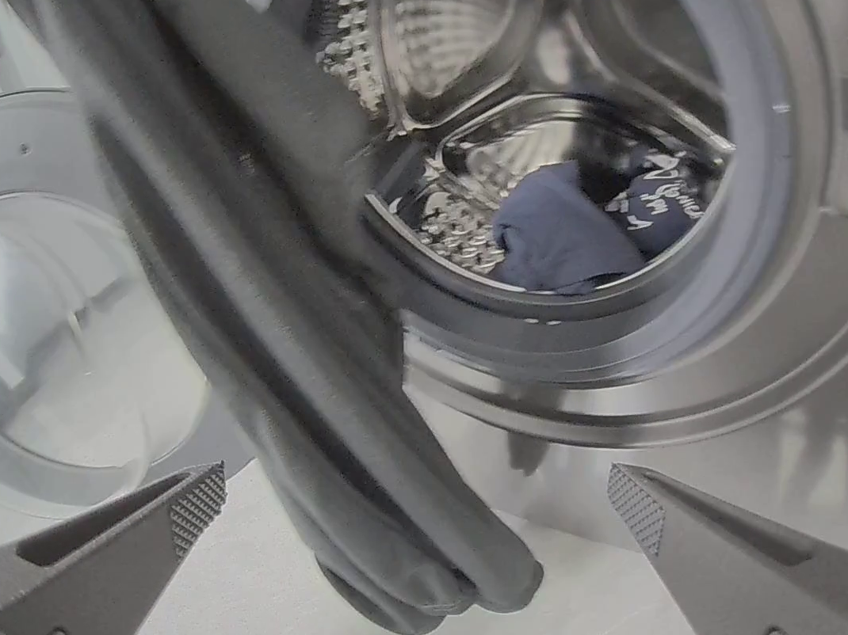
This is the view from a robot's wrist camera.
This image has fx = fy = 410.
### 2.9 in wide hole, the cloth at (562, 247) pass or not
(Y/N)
N

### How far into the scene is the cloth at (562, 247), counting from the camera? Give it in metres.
Close to 0.310 m.

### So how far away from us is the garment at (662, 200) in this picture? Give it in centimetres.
39.8 cm, roughly.

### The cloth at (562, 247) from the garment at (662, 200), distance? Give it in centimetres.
18.5 cm

